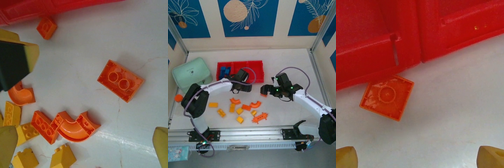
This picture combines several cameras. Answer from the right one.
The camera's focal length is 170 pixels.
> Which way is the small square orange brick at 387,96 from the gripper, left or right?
Left.
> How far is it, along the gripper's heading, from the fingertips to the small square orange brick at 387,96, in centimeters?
4.5 cm.
